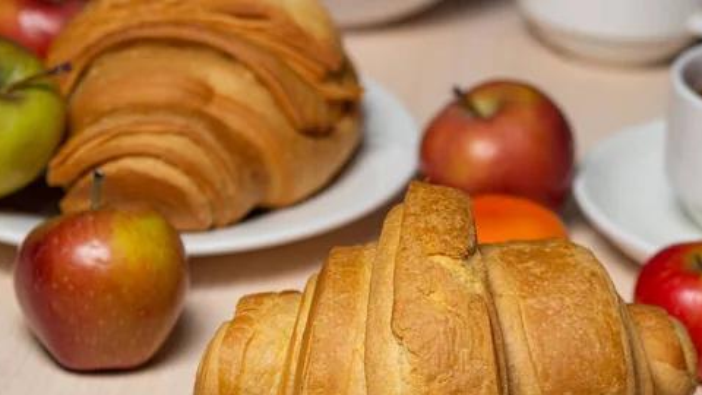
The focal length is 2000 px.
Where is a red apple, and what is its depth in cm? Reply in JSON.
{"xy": [103, 286], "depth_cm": 71.4}
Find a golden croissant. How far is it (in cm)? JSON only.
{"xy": [448, 367], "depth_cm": 60.3}
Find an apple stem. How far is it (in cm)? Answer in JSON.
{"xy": [37, 76], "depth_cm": 79.0}
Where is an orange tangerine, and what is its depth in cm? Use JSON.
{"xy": [514, 218], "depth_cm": 77.6}
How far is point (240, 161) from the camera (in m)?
0.800
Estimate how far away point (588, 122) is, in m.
0.971
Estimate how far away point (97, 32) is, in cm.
81.8
